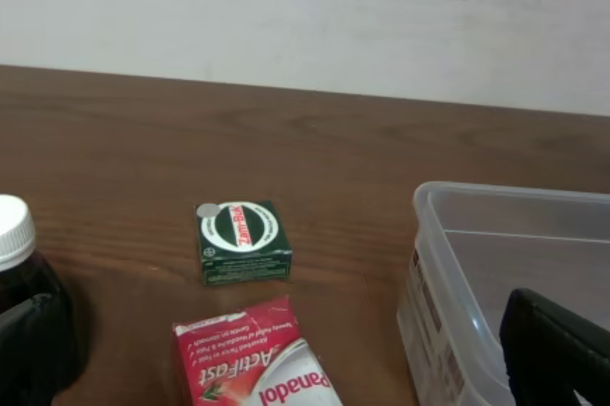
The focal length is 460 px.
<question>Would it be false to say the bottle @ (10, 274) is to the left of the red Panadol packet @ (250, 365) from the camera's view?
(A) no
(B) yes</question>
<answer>(A) no</answer>
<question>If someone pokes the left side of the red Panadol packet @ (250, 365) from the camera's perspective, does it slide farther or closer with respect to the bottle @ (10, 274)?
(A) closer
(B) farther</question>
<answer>(B) farther</answer>
